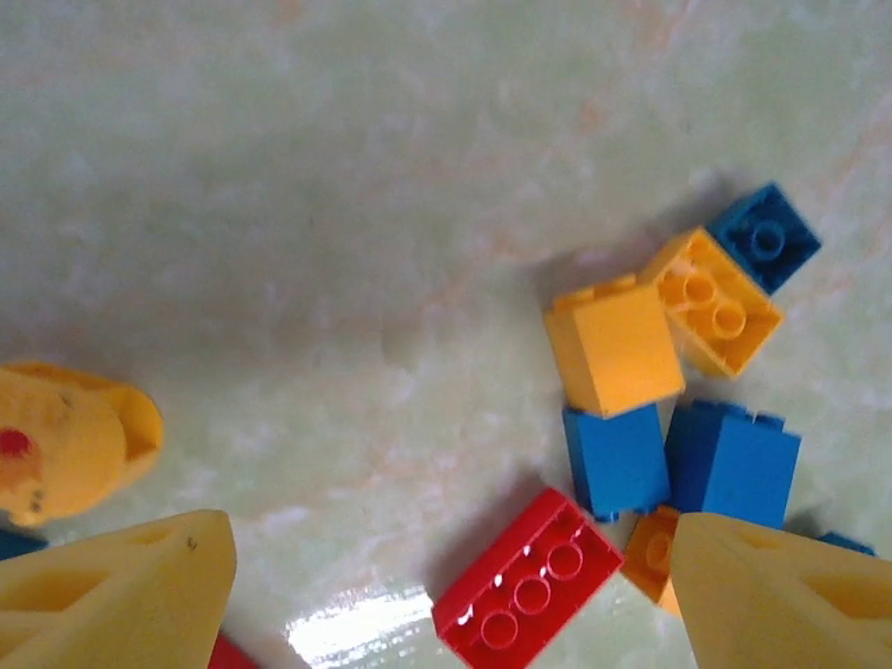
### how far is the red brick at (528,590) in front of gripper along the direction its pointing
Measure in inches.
Around 2.2 in forward.

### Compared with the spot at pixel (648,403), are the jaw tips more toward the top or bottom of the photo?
The jaw tips are nearer the bottom of the photo than the spot at pixel (648,403).

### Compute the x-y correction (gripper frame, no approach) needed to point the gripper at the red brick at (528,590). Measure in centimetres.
Shift 2.7 cm to the right and 10.0 cm down.

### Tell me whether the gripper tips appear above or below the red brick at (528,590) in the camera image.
The gripper tips appear above the red brick at (528,590) in the camera image.

